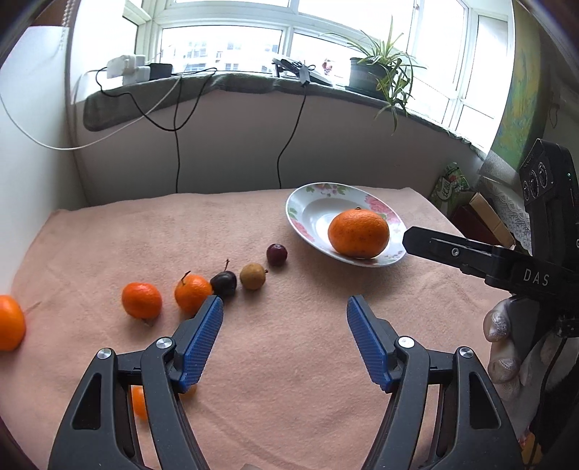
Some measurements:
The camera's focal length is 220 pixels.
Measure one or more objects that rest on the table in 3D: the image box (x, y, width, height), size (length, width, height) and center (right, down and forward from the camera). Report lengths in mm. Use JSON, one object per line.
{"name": "brown round fruit", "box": [239, 263, 29, 27], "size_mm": [24, 20, 21], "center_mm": [-37, 43, 219]}

